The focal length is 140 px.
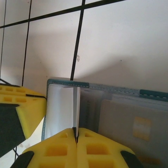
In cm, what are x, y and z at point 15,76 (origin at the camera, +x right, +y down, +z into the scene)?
(-11.0, -1.1, 21.2)

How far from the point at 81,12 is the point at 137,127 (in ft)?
0.339

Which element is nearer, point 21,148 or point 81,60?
point 81,60

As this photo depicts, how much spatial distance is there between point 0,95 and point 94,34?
10.0cm

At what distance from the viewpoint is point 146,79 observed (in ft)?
0.285

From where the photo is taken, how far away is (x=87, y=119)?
116 mm

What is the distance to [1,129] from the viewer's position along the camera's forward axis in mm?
111

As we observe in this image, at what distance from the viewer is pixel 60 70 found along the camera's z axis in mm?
139

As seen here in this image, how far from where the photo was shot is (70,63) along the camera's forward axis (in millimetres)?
130

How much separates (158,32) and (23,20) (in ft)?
0.605

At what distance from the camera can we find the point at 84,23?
120 mm

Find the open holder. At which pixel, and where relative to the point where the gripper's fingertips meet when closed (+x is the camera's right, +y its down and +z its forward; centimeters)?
(66,83), offset (-1.2, -3.6, 4.0)

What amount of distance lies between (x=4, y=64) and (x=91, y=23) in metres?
0.203

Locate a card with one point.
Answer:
(76, 105)

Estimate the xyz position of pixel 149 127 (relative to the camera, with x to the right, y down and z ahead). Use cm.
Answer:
(3.9, 2.6, 8.5)

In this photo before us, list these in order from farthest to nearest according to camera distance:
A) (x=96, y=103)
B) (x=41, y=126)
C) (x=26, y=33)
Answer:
1. (x=26, y=33)
2. (x=41, y=126)
3. (x=96, y=103)

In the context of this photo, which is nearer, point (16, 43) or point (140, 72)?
point (140, 72)

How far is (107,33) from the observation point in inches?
4.11

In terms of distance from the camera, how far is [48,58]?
154mm
